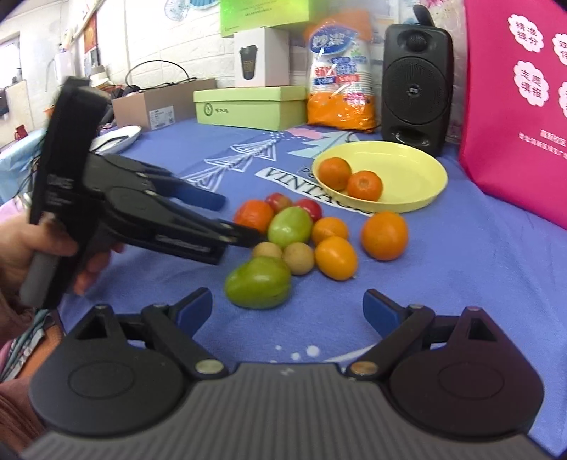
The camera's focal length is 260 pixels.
Distance (pixel (436, 118), the green fruit at pixel (257, 282)) ... 0.39 meters
the green fruit at pixel (257, 282) depth ... 0.17 meters
pixel (346, 52) distance from lens ... 0.44 meters
